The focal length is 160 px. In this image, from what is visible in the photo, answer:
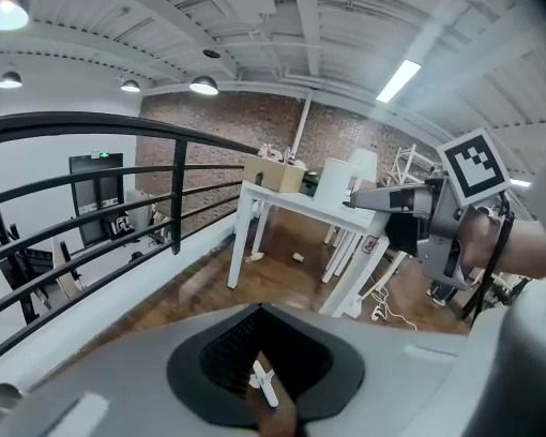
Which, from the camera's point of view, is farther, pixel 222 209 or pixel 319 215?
pixel 222 209

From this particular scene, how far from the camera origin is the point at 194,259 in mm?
1220

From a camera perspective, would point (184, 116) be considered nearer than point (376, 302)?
No

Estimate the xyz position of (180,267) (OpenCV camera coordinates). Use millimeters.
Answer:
(-696, 368, 1068)

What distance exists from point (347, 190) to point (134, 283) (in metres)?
1.350

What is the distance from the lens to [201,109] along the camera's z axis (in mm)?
3678

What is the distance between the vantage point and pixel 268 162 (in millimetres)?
762

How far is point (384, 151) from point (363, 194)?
152.95 inches

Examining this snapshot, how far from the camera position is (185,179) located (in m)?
4.359

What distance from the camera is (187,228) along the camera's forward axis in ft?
15.843

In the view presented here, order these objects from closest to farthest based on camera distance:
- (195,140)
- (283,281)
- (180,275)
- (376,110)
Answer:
(195,140)
(180,275)
(283,281)
(376,110)

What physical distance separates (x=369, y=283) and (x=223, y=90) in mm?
4961

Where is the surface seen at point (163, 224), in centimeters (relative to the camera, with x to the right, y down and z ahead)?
(-68.0, 3.1, 87.0)

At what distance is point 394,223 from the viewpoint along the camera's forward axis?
19.8 centimetres

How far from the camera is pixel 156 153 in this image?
4379 millimetres

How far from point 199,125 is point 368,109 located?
13.547 ft

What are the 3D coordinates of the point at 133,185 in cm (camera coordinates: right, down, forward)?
(-545.6, -137.3, 497.7)

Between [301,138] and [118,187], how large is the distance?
6.442 m

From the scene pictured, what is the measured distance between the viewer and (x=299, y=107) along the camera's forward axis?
3.200 meters

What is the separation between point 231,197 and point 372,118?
338.9cm

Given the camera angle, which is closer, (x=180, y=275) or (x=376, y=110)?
(x=180, y=275)

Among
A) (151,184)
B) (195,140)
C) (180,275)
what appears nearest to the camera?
(195,140)

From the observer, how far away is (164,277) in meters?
0.910
